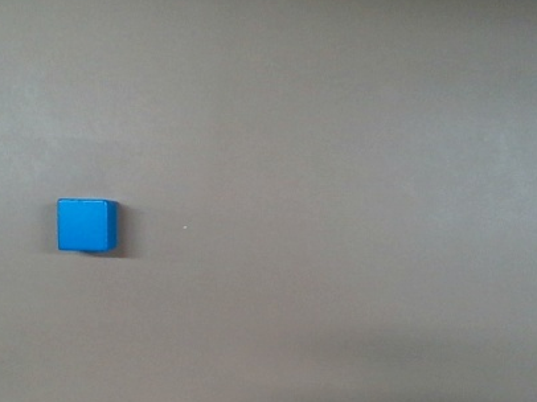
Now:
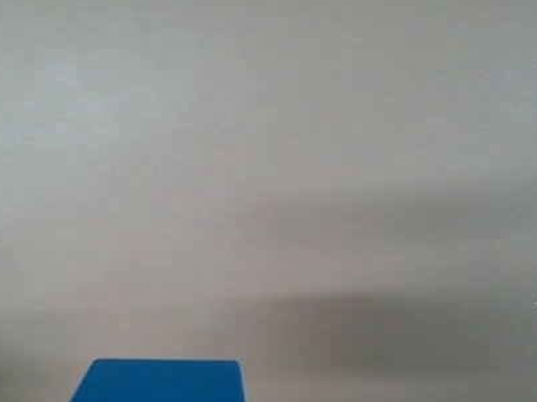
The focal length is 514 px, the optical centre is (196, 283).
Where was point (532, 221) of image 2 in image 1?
[179, 179]
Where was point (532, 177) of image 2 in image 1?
[179, 153]
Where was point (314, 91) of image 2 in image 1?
[60, 81]
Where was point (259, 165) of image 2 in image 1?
[24, 120]
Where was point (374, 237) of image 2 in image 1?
[89, 175]
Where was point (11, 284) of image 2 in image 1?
out of view
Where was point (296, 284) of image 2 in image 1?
[40, 199]
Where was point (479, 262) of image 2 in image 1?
[148, 200]
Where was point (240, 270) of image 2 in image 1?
[6, 184]
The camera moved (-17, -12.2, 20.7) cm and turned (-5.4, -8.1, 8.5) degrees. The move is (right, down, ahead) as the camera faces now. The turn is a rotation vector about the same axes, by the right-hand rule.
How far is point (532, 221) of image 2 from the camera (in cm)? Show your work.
In image 1: (179, 179)
Lens distortion: small
Corrected for the turn = (179, 179) rotated by (5.4, 8.1, -8.5) degrees = (233, 125)
Parallax in x = 233 - 532 = -299 px
Pixels from centre = 233 - 196 = 37 px
Depth = (focal length * move right - pixels from centre * move ahead) / parallax = (514 * (-17) - 37 * 20.7) / (-299) = (-8738 - 765.9) / (-299) = -9503.9 / (-299) = 31.8 cm
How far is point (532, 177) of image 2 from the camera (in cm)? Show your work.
In image 1: (179, 153)
Lens distortion: small
Corrected for the turn = (179, 153) rotated by (5.4, 8.1, -8.5) degrees = (229, 98)
Parallax in x = 229 - 532 = -303 px
Pixels from centre = 229 - 196 = 33 px
Depth = (focal length * move right - pixels from centre * move ahead) / parallax = (514 * (-17) - 33 * 20.7) / (-303) = (-8738 - 683.1) / (-303) = -9421.1 / (-303) = 31.1 cm
